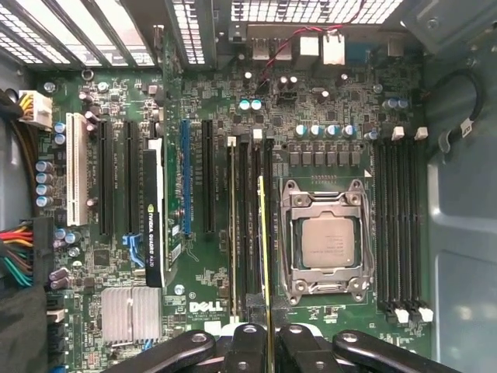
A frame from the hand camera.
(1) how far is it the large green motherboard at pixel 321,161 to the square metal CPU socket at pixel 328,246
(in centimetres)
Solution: 7.0 cm
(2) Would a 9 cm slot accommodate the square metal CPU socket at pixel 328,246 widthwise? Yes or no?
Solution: yes
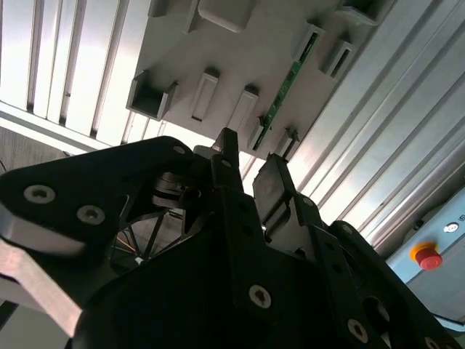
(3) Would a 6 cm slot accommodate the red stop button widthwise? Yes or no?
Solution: yes
